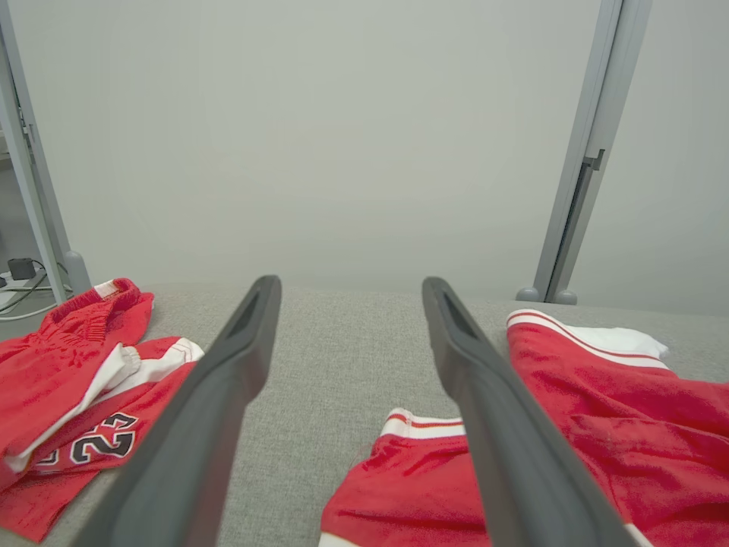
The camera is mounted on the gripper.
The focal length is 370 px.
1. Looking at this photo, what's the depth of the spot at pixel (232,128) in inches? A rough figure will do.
25 inches
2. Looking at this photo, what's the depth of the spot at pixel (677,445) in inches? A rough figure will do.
8 inches
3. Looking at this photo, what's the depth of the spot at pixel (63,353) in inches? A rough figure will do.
10 inches
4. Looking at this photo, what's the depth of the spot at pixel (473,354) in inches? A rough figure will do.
3 inches
